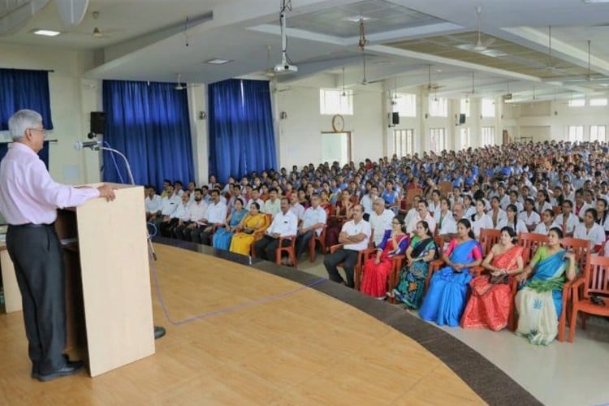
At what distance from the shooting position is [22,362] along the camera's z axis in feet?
8.04

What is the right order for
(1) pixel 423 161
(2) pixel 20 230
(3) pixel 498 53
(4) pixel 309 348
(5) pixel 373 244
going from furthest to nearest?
(1) pixel 423 161 > (3) pixel 498 53 > (5) pixel 373 244 > (4) pixel 309 348 > (2) pixel 20 230

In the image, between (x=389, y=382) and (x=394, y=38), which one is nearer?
(x=389, y=382)

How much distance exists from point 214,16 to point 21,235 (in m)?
4.21

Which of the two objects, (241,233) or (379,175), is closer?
(241,233)

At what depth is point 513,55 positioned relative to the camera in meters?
9.45

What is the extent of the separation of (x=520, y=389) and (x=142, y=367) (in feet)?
5.64

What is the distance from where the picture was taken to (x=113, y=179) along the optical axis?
30.4ft

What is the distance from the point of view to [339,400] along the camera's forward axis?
209cm

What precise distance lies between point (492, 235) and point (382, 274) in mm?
1223

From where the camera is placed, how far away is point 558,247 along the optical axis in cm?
409

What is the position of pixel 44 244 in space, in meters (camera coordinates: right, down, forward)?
(-1.10, 0.17, 2.09)

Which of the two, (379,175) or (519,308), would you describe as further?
(379,175)

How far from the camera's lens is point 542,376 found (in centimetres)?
330

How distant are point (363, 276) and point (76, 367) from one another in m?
3.07

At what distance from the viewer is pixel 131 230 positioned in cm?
227

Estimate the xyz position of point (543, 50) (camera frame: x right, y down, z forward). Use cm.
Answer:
(409, -261, 843)

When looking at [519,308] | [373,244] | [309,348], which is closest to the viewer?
[309,348]

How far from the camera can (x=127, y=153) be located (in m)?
9.47

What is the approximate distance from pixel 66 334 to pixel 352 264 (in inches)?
123

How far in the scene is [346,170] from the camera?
11.1m

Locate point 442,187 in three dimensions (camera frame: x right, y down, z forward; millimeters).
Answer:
(2499, -271, 8891)

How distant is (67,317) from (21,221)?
0.60 meters
